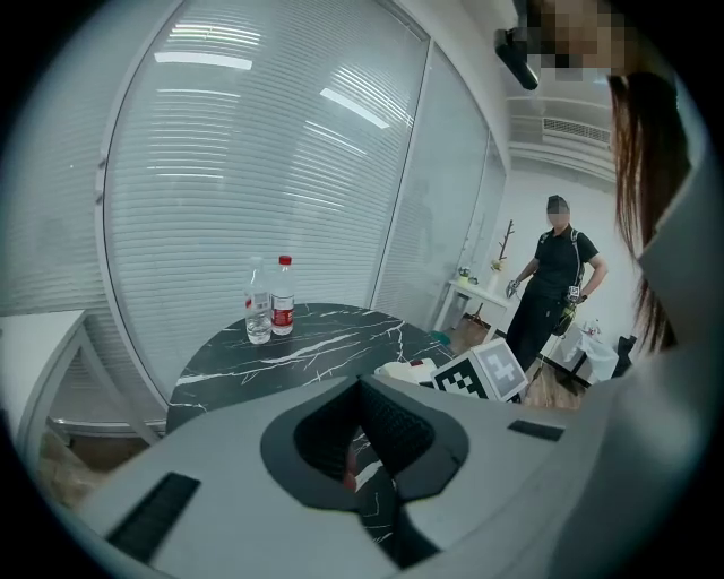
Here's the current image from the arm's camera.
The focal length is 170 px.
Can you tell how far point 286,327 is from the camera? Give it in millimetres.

463 millimetres

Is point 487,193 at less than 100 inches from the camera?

yes

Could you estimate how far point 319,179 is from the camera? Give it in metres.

0.537 metres

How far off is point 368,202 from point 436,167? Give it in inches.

21.7 inches

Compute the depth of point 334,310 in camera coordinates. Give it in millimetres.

678 millimetres

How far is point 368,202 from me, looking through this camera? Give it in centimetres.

69.9 centimetres

